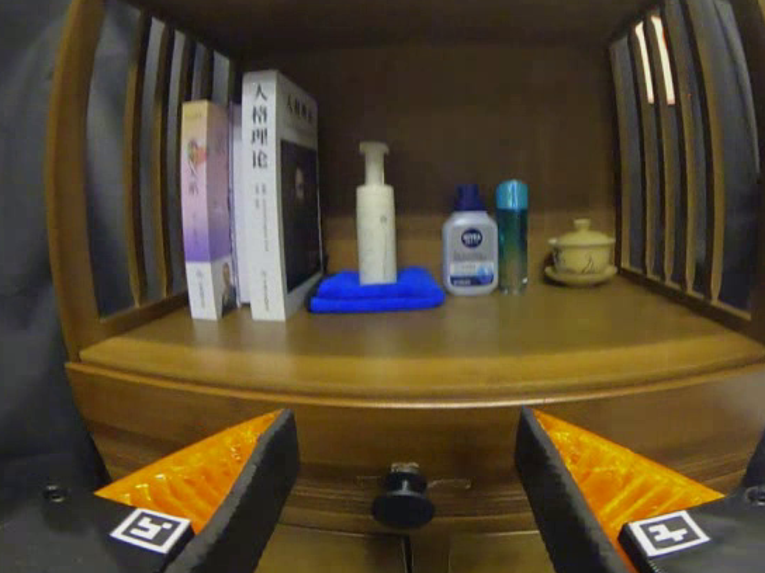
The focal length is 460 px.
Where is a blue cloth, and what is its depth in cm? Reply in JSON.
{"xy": [412, 292], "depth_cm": 45.4}
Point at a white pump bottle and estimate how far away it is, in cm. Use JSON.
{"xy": [374, 208], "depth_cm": 49.9}
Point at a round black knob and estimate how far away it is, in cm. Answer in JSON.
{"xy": [400, 507], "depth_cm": 21.4}
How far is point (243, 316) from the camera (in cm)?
42.0
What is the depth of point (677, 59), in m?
0.388
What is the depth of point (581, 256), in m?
0.501
